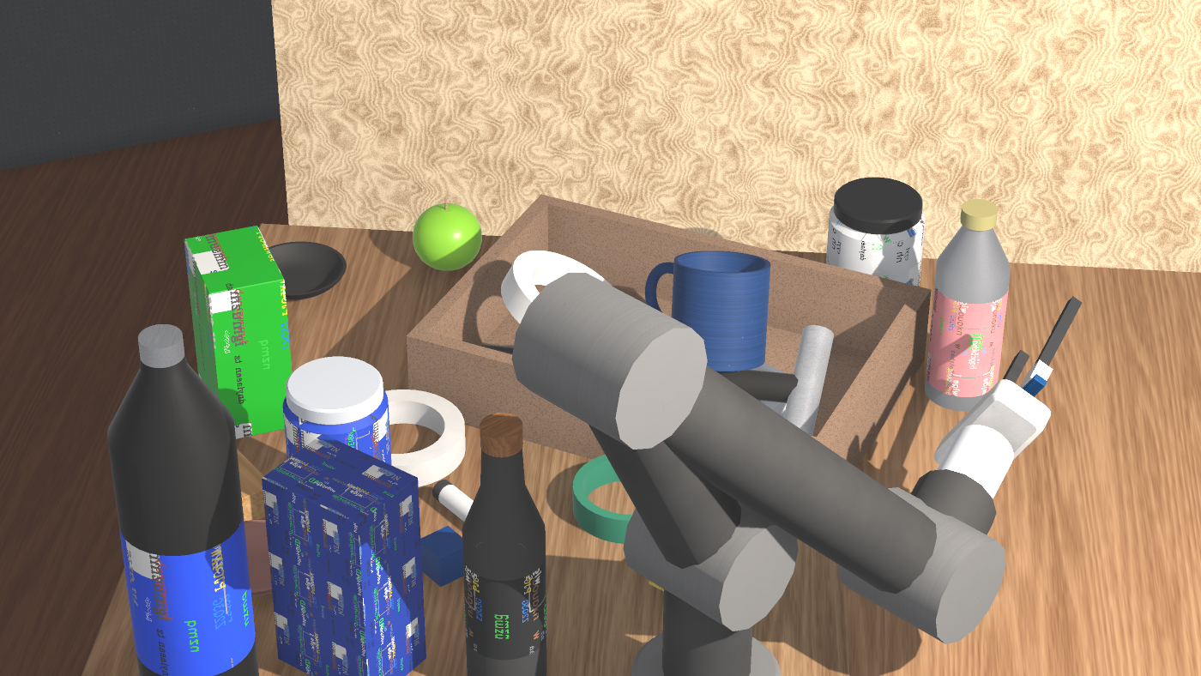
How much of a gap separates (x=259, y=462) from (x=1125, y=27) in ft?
3.066

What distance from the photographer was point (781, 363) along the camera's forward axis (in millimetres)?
2191

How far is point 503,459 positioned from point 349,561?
13.7 centimetres

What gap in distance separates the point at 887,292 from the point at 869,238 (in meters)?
0.051

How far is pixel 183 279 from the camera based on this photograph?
4.018 m

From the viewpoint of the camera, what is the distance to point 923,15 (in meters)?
2.381

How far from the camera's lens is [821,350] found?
2069 mm

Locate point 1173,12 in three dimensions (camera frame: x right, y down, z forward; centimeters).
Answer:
(54.7, -31.1, 235.4)

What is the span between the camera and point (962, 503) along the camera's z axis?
182.0 centimetres

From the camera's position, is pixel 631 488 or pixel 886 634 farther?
pixel 886 634

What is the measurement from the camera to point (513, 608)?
1781 mm

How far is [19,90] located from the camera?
4.237 m

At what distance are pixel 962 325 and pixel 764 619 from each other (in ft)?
1.128

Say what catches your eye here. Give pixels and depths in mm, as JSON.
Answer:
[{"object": "bottle", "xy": [181, 519], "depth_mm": 1710}, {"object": "mug", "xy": [720, 304], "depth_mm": 2058}]

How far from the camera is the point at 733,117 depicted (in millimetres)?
2462

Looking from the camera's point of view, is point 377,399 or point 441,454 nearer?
point 377,399

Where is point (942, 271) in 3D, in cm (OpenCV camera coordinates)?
(28.8, -5.6, 208.1)
